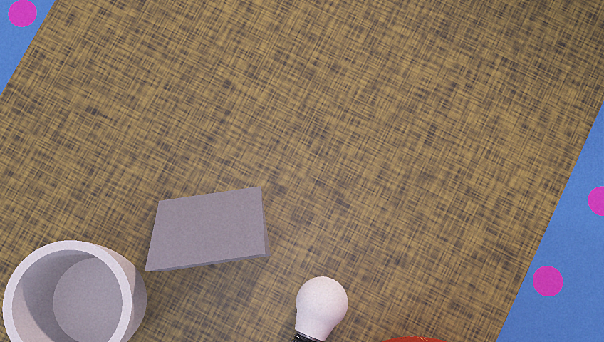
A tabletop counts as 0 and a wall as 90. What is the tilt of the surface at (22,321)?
Approx. 88°.
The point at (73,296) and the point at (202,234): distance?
Approx. 87 millimetres.
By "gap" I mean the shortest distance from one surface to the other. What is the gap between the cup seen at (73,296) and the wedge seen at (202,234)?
Approx. 10 millimetres.
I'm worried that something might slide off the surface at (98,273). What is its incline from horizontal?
Approx. 0°.
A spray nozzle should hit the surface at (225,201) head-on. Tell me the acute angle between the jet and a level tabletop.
Approx. 36°.
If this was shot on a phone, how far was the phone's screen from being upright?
Approx. 82°.
